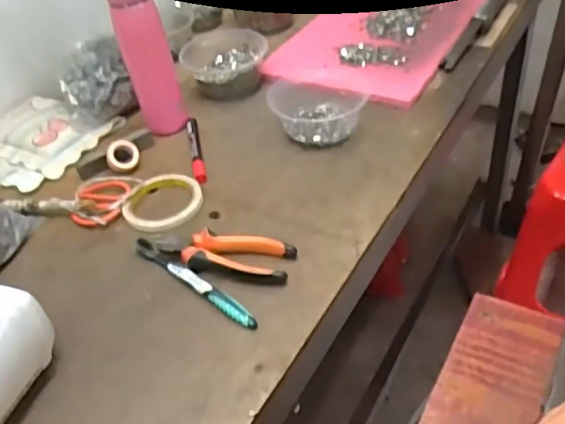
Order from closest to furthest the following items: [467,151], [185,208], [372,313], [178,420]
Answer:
[178,420] → [185,208] → [372,313] → [467,151]

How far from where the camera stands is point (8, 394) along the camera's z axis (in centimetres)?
48.7

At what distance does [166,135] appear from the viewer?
31.68 inches

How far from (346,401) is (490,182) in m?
0.627

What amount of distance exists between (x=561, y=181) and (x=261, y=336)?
744mm

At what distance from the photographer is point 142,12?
0.730m

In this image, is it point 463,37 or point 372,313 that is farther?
point 372,313

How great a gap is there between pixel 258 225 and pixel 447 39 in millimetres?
477

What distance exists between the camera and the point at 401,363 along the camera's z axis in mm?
1192

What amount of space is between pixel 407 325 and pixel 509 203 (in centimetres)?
47.5

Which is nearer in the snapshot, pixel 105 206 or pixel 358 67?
pixel 105 206

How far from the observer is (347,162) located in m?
0.734

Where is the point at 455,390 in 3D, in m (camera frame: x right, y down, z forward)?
(0.160, 0.166, 0.531)

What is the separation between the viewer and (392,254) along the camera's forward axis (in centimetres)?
141.0

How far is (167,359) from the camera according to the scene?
0.549 meters

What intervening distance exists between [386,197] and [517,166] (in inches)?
36.40

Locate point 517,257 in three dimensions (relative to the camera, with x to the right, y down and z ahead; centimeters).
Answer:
(46.5, 9.0, 113.1)

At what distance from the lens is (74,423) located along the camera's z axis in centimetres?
51.0

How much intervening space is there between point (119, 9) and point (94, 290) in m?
0.344

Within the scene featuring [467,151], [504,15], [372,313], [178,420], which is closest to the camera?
[178,420]

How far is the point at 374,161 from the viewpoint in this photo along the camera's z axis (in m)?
0.731

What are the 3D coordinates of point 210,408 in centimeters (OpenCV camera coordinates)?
(-6.2, 17.0, 50.7)

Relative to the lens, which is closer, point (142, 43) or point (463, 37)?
point (142, 43)
